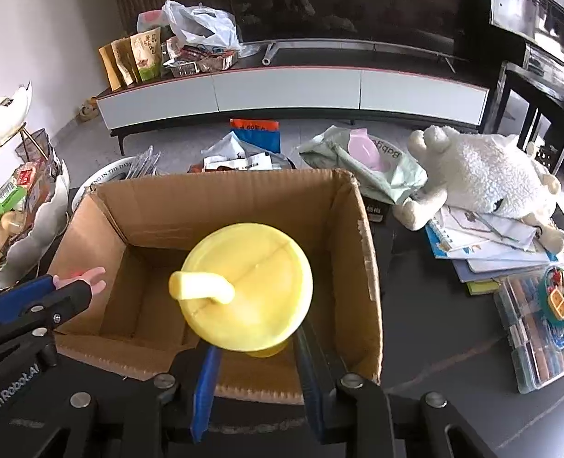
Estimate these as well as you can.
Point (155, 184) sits 21.6 cm from the camera.
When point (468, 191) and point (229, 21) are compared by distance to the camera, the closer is point (468, 191).
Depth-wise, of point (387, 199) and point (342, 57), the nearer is point (387, 199).
